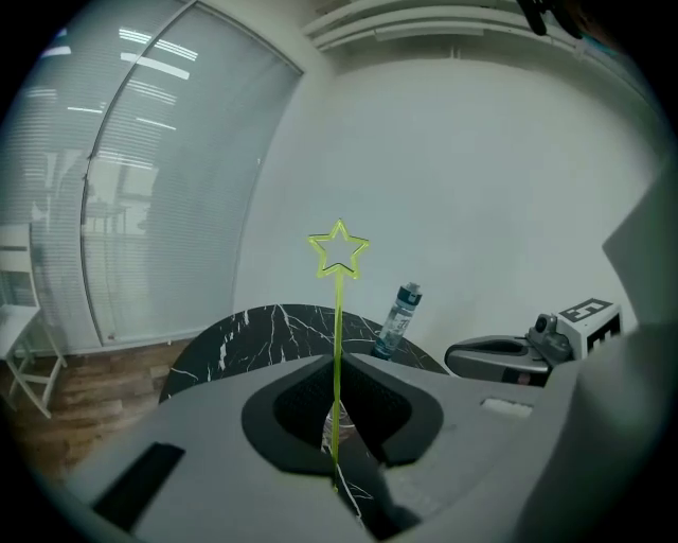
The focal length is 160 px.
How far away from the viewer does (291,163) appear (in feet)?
3.499

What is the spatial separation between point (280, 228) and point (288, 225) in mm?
75

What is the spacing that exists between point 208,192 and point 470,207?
149.9cm

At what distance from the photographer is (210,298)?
1.054 m

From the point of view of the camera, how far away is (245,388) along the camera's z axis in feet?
0.174

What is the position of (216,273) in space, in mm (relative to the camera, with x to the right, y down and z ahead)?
(-924, 6, 1046)

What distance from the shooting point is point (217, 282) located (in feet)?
3.521

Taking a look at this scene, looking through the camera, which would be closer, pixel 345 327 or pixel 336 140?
pixel 345 327

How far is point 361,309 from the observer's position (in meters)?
0.839

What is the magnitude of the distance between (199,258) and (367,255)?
3.686 feet

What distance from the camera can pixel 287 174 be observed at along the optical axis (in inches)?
42.38

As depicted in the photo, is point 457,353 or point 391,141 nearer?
point 457,353

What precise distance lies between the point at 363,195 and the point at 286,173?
0.670m

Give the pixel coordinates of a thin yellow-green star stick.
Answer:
(338,319)

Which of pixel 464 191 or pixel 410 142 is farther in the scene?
pixel 410 142

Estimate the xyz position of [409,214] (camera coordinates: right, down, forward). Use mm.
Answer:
(355, -288, 737)

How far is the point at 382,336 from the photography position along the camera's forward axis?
482mm

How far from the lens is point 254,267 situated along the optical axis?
1157 mm
